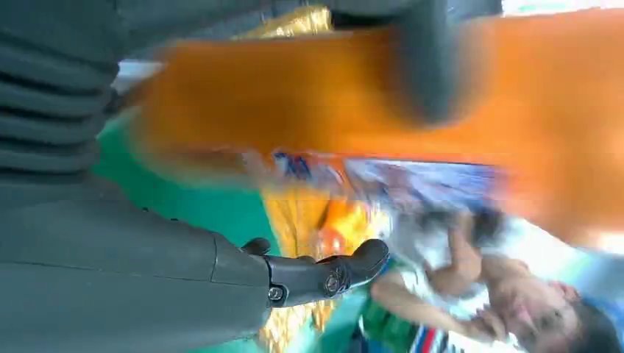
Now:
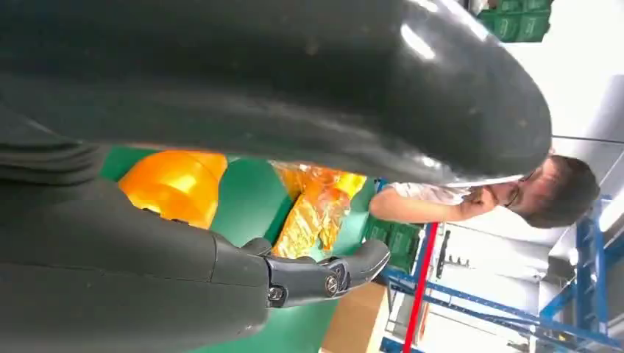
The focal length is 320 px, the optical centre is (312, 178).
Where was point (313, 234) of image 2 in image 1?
[306, 314]
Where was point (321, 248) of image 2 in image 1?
[312, 327]
